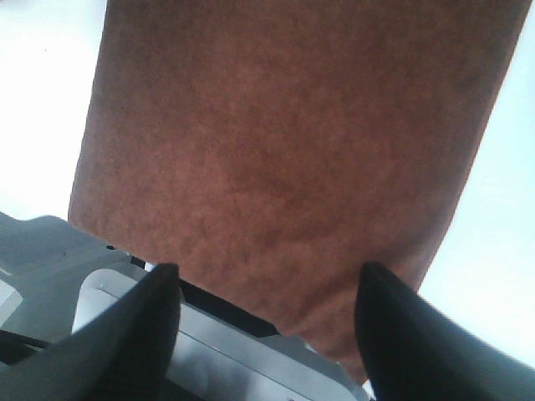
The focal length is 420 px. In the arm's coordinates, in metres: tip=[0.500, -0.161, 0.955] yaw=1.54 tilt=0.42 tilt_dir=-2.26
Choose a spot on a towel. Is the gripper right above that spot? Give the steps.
Towel: pixel (284, 142)
Where the gripper would land: (346, 206)
Error right in the image ~ -0.043 m
Error up in the image ~ 0.042 m
Image right, in the arm's axes = (cos(yaw), sin(yaw)) = (cos(1.54), sin(1.54)) = (0.031, 1.000)
Image up, in the arm's axes = (-sin(yaw), cos(yaw)) = (-1.000, 0.031)
Move = error right * image right + error up * image up = -0.043 * (0.031, 1.000) + 0.042 * (-1.000, 0.031) = (-0.043, -0.042) m
New position = tip + move = (0.500, -0.161) + (-0.043, -0.042) = (0.457, -0.203) m
Distance to move = sqrt((-0.043)**2 + (-0.042)**2) = 0.060 m
Lined up (within 0.02 m)? 0.060 >= 0.02, so no
